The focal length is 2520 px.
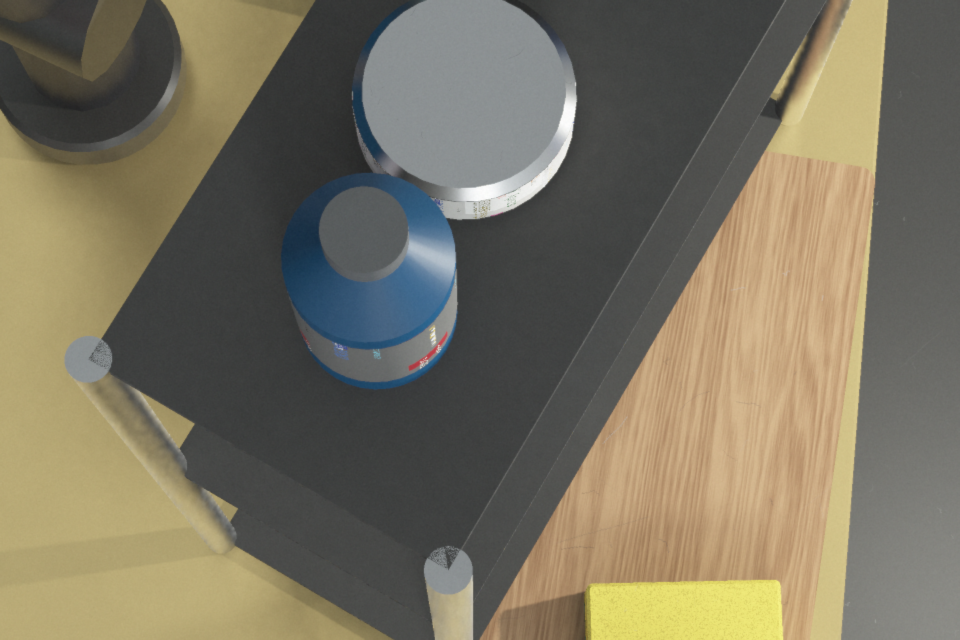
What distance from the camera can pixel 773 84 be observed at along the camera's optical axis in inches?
49.57

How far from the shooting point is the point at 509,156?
3.104ft

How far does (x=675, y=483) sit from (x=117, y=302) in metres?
0.349

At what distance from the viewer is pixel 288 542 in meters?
1.469

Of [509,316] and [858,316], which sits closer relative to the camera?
[509,316]

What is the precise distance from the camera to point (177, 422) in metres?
1.491

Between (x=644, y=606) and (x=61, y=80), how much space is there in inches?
17.60

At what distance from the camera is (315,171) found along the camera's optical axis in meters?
0.981

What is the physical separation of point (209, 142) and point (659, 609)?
15.43 inches

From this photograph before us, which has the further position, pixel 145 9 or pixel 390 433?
pixel 145 9

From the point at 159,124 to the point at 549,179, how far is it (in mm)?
583

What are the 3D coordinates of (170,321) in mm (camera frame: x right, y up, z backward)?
(-119, -1, -968)

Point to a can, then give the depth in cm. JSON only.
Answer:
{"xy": [465, 102], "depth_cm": 95.1}

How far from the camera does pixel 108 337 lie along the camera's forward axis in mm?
967

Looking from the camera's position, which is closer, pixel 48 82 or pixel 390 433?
pixel 390 433

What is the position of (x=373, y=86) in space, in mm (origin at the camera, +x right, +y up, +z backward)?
(-40, 88, -952)

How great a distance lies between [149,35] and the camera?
4.941 feet

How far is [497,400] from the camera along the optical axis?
96.2 centimetres
